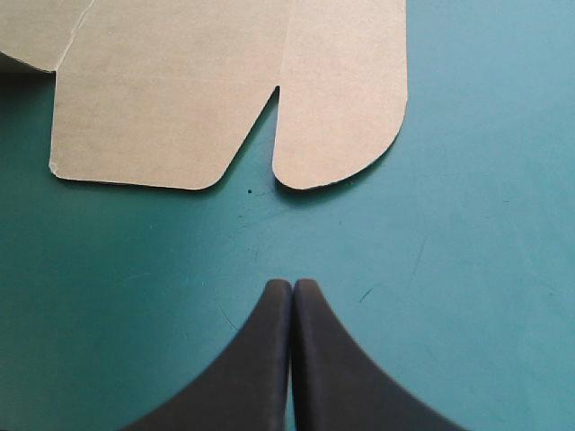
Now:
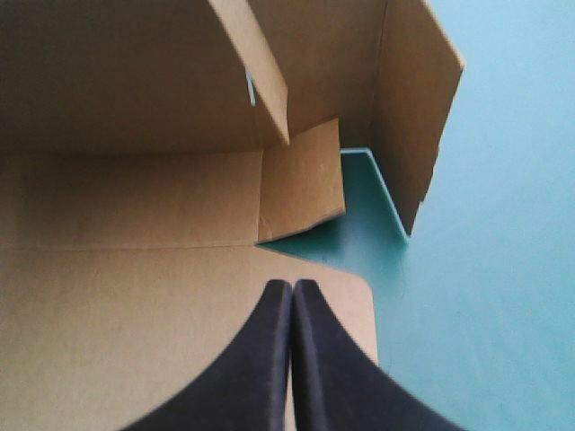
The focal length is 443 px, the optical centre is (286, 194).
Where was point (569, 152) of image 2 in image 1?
out of view
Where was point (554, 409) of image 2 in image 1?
out of view
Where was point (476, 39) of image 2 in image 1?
out of view
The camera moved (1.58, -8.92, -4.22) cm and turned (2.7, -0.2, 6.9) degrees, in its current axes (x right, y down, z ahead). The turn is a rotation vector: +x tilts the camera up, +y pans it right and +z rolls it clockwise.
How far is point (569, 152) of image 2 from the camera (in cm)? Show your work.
In image 1: out of view, so can't triangulate
Estimated depth ≈ 40.8 cm
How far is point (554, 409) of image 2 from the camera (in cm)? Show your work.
In image 1: out of view, so can't triangulate
Estimated depth ≈ 30.0 cm
